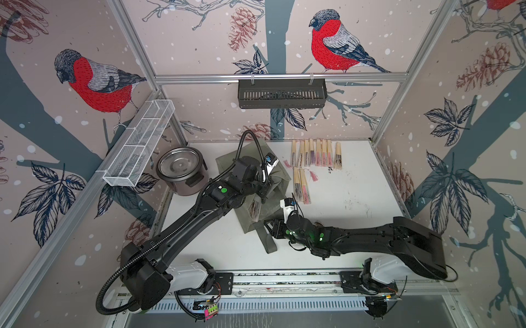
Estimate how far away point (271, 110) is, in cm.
112.6
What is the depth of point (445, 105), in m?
0.733
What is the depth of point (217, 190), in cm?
52.5
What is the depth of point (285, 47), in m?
0.877
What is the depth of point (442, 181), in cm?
75.7
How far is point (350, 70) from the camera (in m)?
0.948
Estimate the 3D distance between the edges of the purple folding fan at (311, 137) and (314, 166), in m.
0.211
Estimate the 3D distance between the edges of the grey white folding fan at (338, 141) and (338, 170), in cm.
20.2
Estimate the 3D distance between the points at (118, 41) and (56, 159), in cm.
51.1
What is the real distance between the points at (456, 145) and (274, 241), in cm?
76.2
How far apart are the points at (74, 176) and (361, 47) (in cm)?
114.9
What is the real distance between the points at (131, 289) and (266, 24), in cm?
95.4
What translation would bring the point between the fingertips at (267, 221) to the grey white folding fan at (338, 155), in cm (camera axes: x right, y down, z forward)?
40.6, -26.8, 34.8
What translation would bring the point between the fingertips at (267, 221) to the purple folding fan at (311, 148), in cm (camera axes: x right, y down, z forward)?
26.2, -31.6, 38.8
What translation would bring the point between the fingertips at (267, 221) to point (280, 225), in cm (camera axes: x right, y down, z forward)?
4.6, -1.7, -9.8
